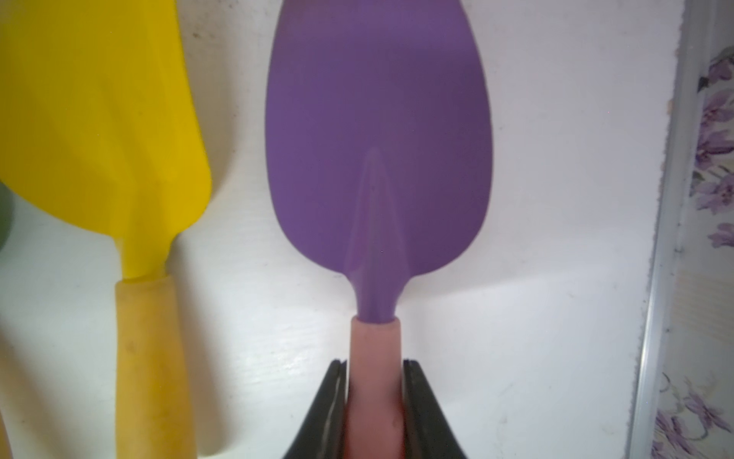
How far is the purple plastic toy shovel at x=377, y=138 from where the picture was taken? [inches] 3.3 in
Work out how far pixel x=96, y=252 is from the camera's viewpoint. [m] 0.107 m
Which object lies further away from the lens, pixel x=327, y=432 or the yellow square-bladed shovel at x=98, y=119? the yellow square-bladed shovel at x=98, y=119
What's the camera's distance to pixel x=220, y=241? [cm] 11.0 cm
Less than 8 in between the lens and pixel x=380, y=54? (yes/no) yes
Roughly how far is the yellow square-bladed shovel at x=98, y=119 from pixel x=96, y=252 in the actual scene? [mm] 51 mm
